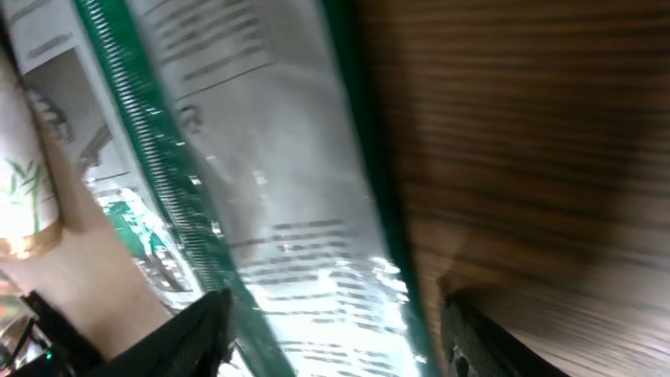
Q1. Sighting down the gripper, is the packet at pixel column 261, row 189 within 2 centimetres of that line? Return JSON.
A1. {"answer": false}

